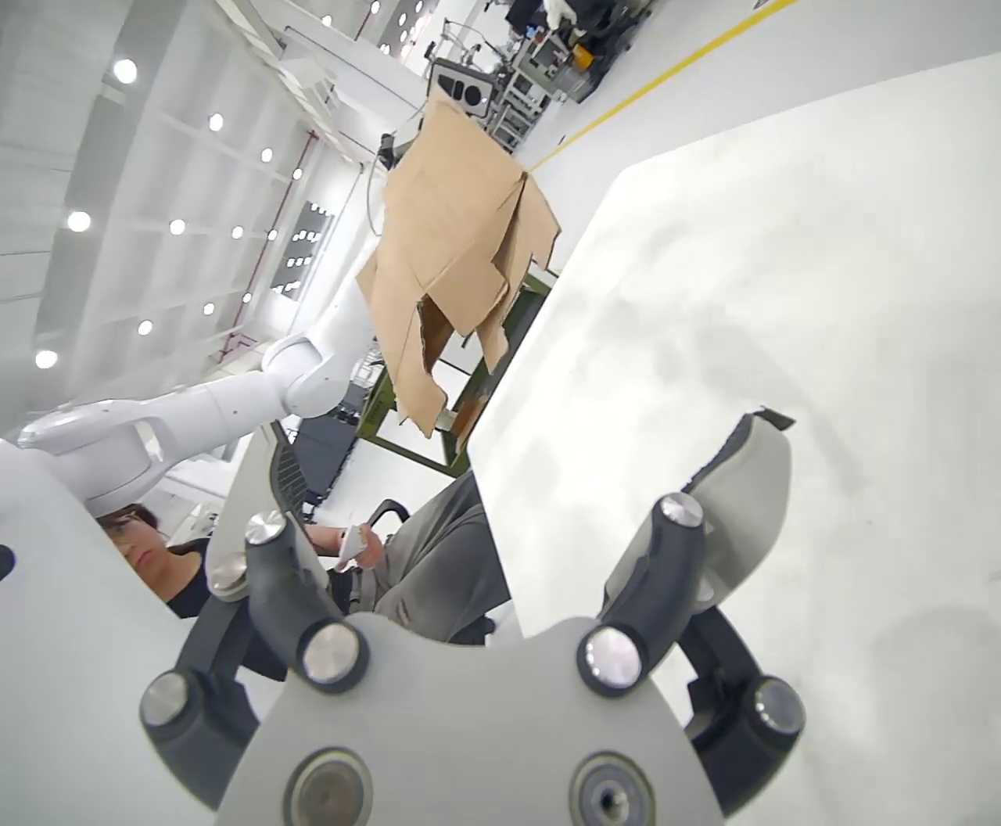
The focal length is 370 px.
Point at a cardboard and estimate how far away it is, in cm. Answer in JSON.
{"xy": [467, 219], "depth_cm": 20.1}
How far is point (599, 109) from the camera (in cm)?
265.1
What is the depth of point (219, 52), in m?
3.461
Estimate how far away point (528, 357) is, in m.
0.681
